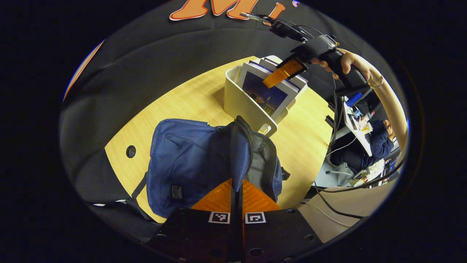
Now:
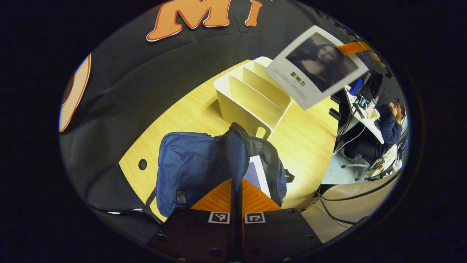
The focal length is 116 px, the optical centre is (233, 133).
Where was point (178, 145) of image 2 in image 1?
[175, 133]
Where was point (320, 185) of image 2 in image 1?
[311, 185]
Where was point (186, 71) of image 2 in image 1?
[194, 56]
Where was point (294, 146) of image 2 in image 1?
[290, 146]
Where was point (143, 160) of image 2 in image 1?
[132, 147]
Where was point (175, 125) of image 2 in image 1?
[172, 111]
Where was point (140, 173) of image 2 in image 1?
[127, 161]
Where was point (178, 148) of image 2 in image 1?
[174, 137]
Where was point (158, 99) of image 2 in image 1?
[159, 81]
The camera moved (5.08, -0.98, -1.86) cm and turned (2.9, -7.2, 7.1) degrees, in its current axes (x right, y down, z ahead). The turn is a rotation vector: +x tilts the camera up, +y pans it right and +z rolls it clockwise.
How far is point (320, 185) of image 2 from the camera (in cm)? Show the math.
In image 1: (311, 185)
Lens distortion: too large to triangulate
Depth by eye ≈ 32.9 cm
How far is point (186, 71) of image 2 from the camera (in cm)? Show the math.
In image 1: (194, 56)
Lens distortion: too large to triangulate
Depth by eye ≈ 41.4 cm
